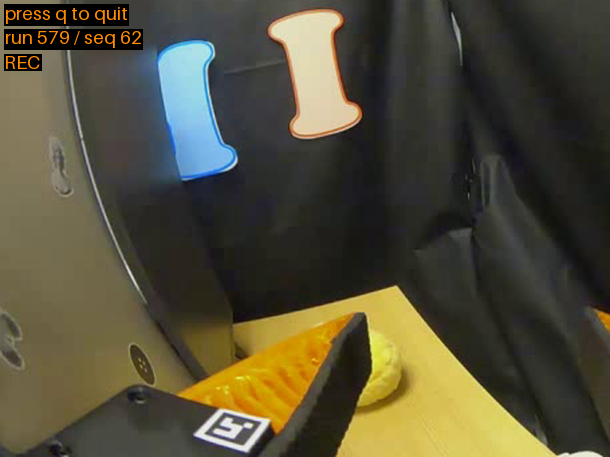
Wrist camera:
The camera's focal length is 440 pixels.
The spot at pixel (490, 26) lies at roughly 683 mm from the camera.
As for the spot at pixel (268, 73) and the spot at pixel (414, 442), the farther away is the spot at pixel (268, 73).
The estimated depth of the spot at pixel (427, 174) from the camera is 935 mm.
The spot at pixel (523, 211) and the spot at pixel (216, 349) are 681 mm apart.
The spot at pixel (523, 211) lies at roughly 816 mm from the camera.
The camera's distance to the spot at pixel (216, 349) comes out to 530 mm.
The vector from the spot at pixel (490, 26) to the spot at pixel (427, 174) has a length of 405 mm.
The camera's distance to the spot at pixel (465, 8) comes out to 729 mm.
